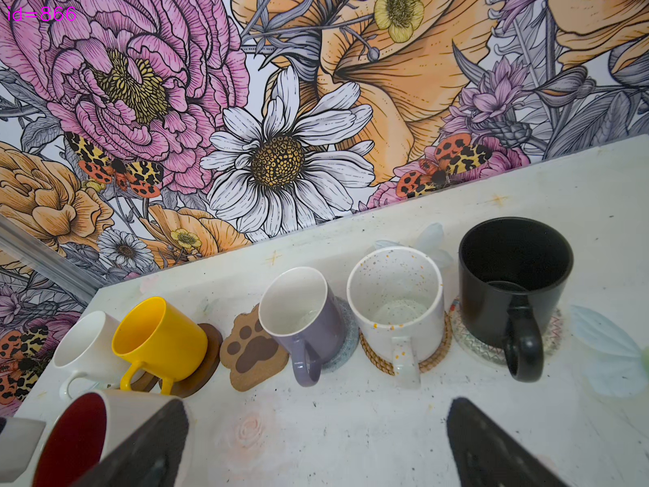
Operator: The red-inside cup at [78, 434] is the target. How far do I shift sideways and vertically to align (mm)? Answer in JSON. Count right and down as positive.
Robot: {"right_mm": -194, "down_mm": 134}
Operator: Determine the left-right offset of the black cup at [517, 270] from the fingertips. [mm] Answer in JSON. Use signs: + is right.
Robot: {"right_mm": 206}
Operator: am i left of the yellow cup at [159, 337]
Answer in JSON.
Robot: {"estimate": false}
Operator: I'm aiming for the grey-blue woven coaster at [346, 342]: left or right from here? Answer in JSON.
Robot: {"estimate": "right"}
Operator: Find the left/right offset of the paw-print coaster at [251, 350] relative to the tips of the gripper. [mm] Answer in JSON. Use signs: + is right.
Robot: {"right_mm": -92}
